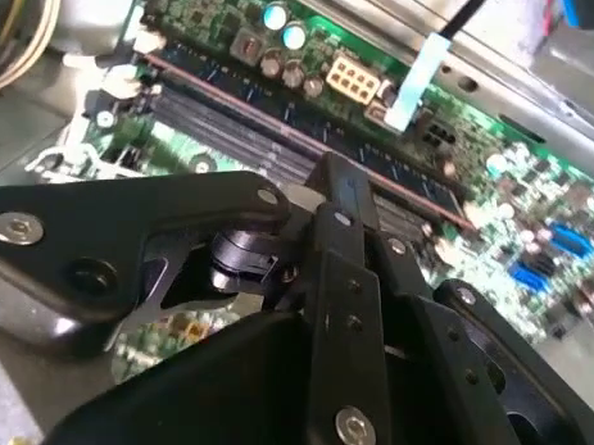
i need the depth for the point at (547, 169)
I'd estimate 21.5 centimetres.
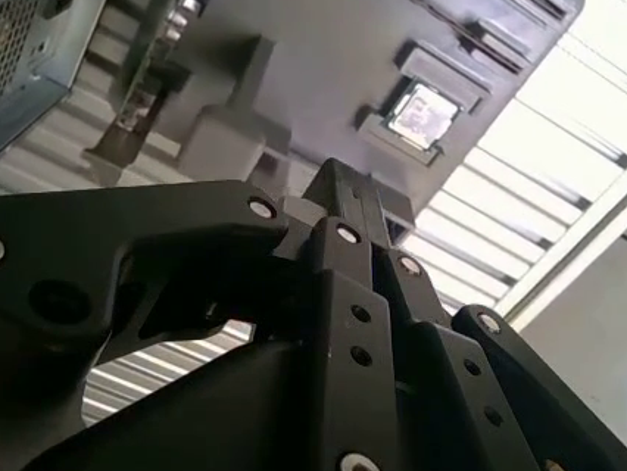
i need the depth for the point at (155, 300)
I'd estimate 9.7 centimetres.
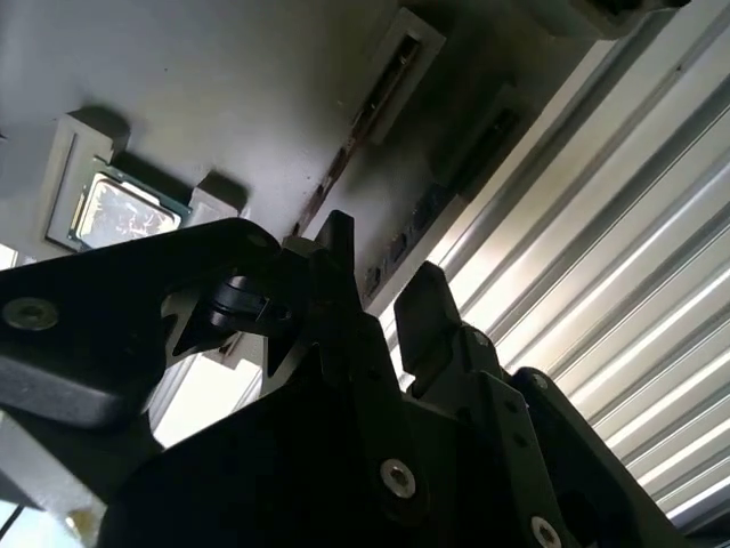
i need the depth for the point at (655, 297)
I'd estimate 19.8 centimetres.
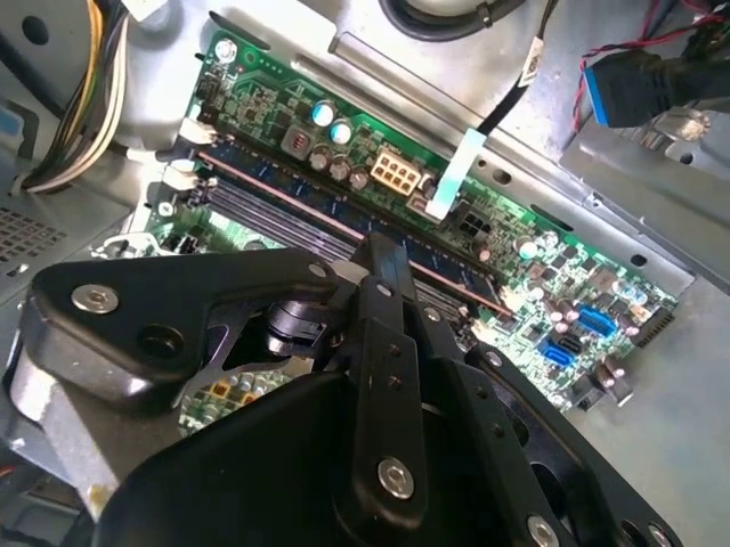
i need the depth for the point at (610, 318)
I'd estimate 22.6 centimetres.
